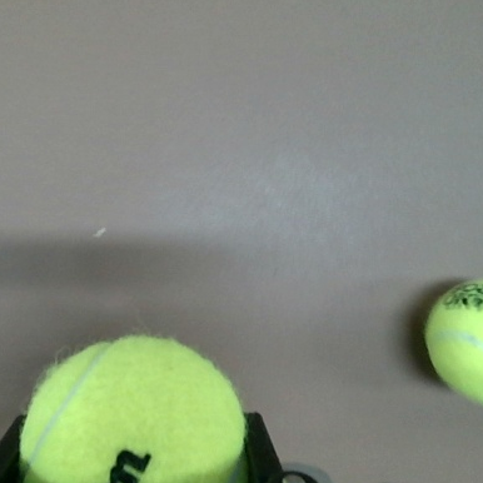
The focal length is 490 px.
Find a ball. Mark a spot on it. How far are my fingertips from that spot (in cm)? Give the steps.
Where the fingertips would meet: pixel (138, 433), depth ≈ 16.4 cm
Ball: pixel (133, 436), depth ≈ 11.5 cm
Ahead = object depth − fingertip depth = 11.5 − 16.4 = -4.9 cm
Right of the fingertips ≈ 0.2 cm
Down from the fingertips ≈ -1.7 cm
Straight-line distance = √(ahead² + right² + down²) = √((-4.9)² + 0.2² + (-1.7)²) = 5.2 cm
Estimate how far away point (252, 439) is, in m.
0.133
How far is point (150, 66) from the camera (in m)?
0.292
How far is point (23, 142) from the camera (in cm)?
29.7
